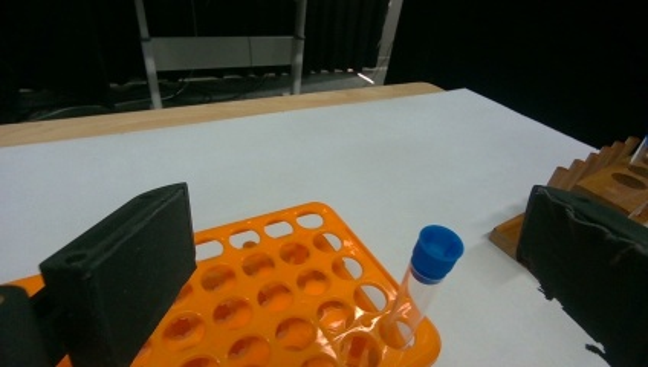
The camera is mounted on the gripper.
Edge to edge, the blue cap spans 1.5 centimetres.
